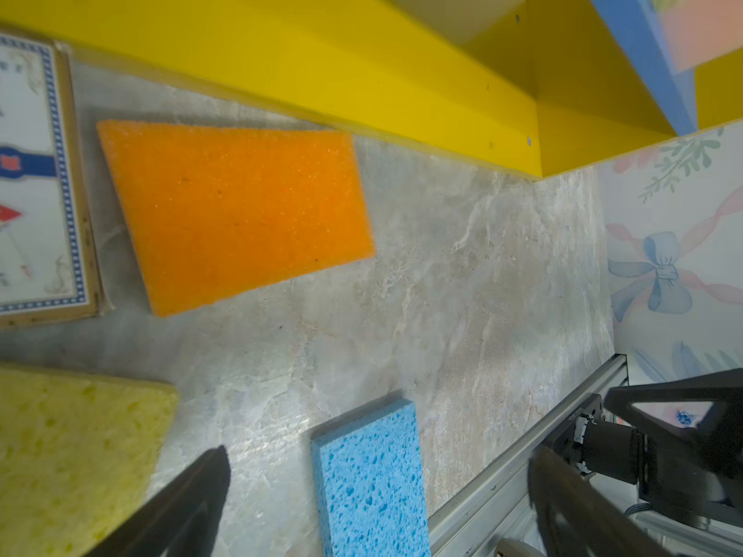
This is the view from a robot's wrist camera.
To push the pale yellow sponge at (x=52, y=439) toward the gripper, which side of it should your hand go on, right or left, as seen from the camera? Left
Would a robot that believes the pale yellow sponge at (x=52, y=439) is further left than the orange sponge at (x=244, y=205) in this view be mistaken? No
